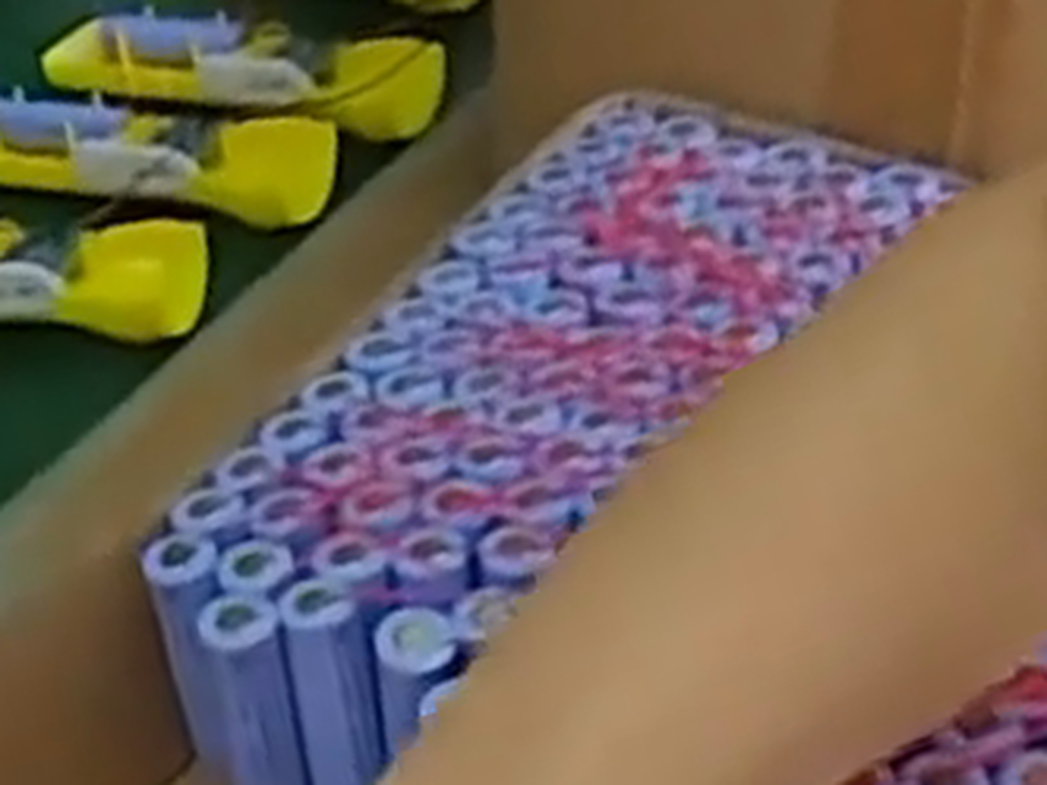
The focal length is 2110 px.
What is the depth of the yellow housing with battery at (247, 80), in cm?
83.5
